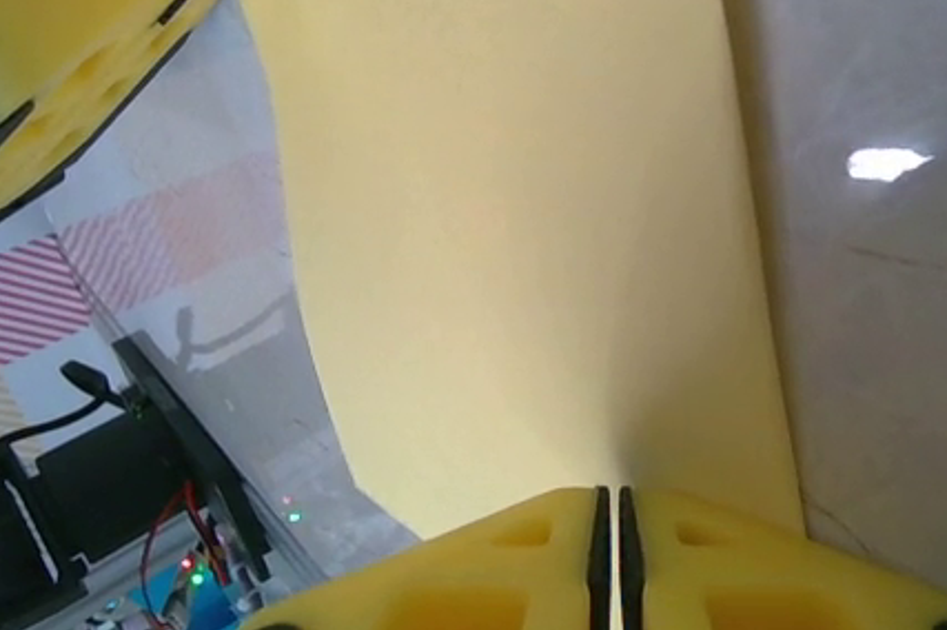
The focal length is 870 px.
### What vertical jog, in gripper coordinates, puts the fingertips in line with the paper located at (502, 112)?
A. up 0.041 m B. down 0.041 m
A

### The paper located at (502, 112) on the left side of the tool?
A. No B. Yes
B

